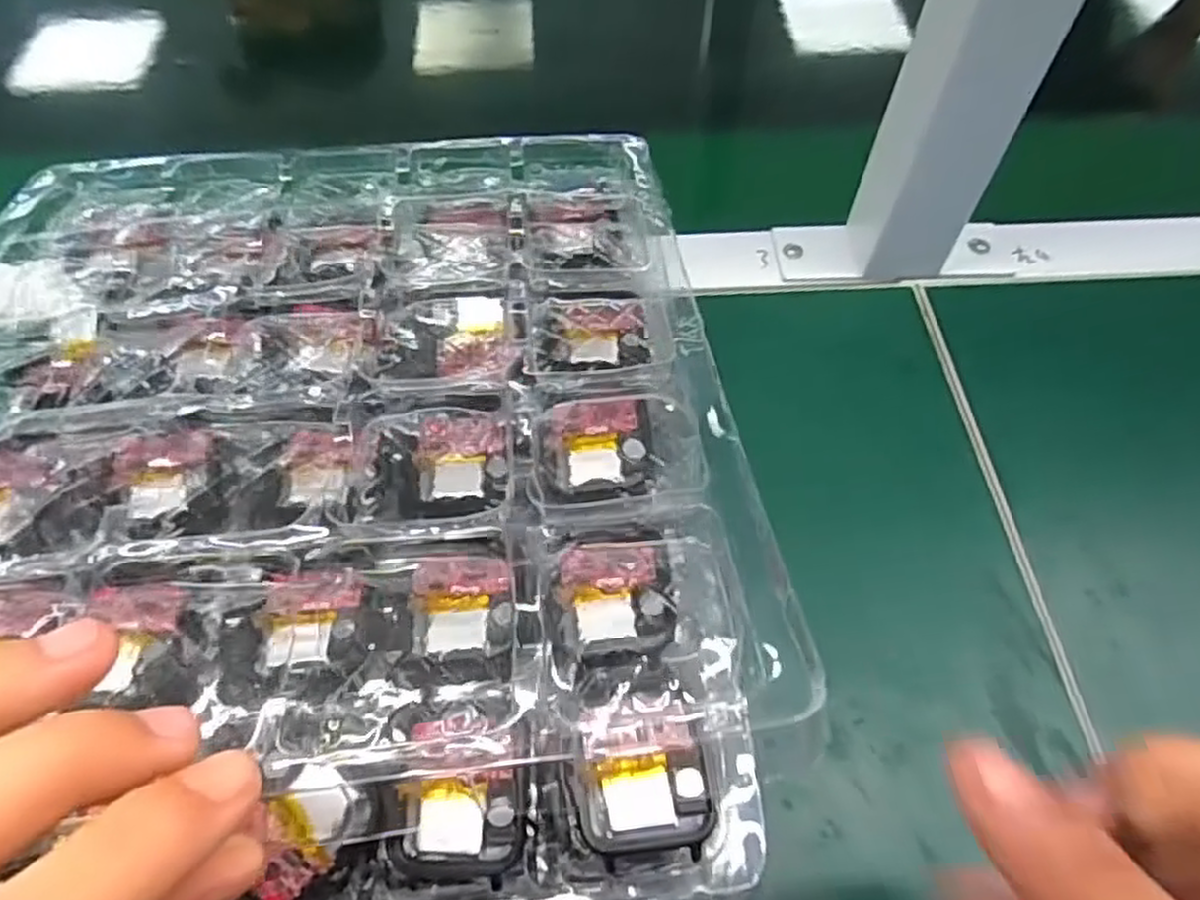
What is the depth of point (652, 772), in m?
0.203
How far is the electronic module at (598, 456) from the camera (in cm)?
26.7
